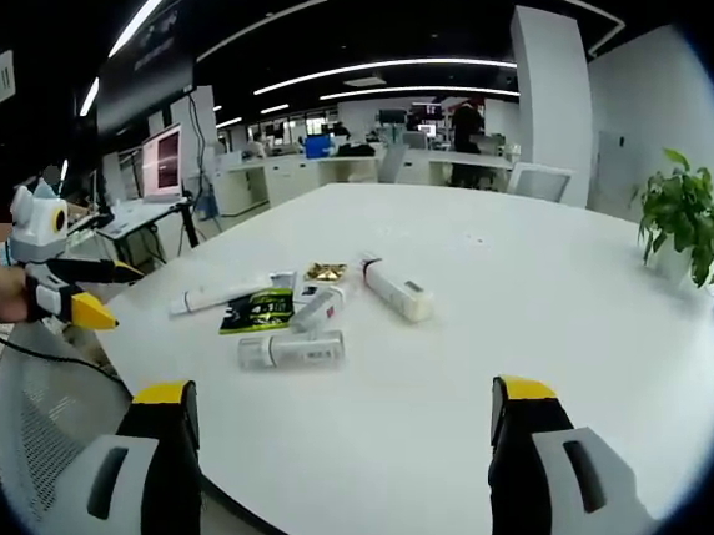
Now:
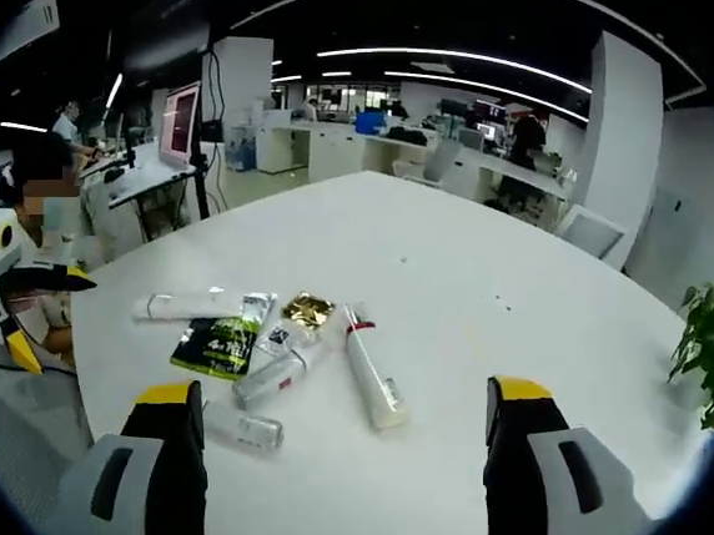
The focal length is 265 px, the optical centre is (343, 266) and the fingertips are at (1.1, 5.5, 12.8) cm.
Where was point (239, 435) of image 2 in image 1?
[308, 350]
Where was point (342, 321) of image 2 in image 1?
[356, 270]
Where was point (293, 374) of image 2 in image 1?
[334, 304]
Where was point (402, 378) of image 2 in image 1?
[418, 280]
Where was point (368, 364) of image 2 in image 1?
[388, 282]
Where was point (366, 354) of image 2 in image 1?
[384, 276]
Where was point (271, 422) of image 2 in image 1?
[333, 332]
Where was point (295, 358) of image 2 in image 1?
[332, 291]
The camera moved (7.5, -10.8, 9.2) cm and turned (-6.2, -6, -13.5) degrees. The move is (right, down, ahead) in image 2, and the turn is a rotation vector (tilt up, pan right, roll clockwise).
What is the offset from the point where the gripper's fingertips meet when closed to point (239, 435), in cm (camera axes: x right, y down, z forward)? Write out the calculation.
In image 1: (308, 350)
Lens distortion: too large to triangulate
Estimated depth ~ 20.0 cm
Right of the camera ~ -9.9 cm
Down from the camera ~ 16.2 cm
Offset = (right, down, depth) - fingertips = (-9.9, 16.2, 20.0) - (1.1, 5.5, 12.8) = (-11.0, 10.7, 7.2) cm
Between the fingers? no
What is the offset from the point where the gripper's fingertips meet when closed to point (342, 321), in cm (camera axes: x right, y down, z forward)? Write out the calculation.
In image 1: (356, 270)
Lens distortion: small
With the camera's turn undone = (356, 270) rotated by (6.2, 6, 13.5) degrees = (386, 248)
Shift in y = 248 - 321 = -73 px
Pixels from centre = 248 - 266 = -18 px
Depth = (focal length * move down - pixels from centre * move ahead) / shift = (265 * (-10.8) - (-18) * 9.2) / (-73) = (-2862 - (-165.6)) / (-73) = -2696.4 / (-73) = 36.9 cm
Right of the camera = (x - centre x) * depth / focal length = (342 - 343) * 36.9 / 265 = -0.1 cm
Down from the camera = (y - centre y) * depth / focal length = (321 - 266) * 36.9 / 265 = 7.7 cm
Offset = (right, down, depth) - fingertips = (-0.1, 7.7, 36.9) - (1.1, 5.5, 12.8) = (-1.2, 2.2, 24.1) cm
Between the fingers? no
